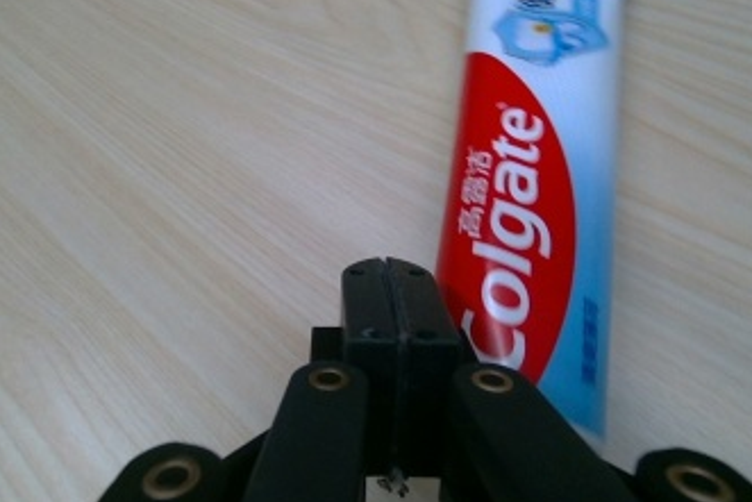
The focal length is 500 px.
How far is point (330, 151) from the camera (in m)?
0.16
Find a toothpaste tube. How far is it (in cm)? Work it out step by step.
Location: (523, 273)
Opposite edges: (448, 207), (612, 214)
Span in the image = sqrt((612 - 448)**2 + (214 - 207)**2) = 164 px
True span ~ 4.0 cm
Distance = focal length * true span / span in the image = 500 * 4.0 / 164 = 12.2 cm
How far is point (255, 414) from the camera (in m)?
0.13
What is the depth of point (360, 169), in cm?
15.9
